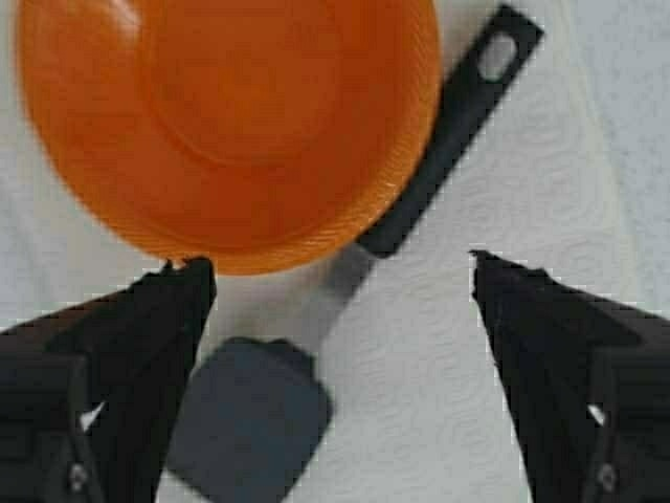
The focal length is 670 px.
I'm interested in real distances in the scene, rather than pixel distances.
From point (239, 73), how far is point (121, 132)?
0.056 m

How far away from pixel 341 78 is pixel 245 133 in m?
0.049

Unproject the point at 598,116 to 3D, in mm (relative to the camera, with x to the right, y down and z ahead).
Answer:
(98, -51, 282)

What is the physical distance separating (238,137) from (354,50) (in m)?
0.064

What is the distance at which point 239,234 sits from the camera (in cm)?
28.4

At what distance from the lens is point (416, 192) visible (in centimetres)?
28.0

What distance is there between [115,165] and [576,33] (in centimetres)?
20.1

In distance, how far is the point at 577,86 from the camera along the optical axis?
28.0 centimetres

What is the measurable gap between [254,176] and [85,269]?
0.338 feet

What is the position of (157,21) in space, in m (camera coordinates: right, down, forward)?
(-0.088, -0.093, 0.286)

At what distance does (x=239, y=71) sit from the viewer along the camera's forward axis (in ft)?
0.940

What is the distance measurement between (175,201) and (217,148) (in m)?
0.030

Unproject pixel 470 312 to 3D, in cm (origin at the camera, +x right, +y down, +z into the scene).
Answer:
(5.1, 3.6, 32.3)

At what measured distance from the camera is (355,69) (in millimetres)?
272

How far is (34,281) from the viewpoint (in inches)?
13.09

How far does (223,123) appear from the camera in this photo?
0.292 m

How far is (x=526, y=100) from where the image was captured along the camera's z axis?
0.929 feet

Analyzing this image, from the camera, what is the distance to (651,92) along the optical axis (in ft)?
0.911
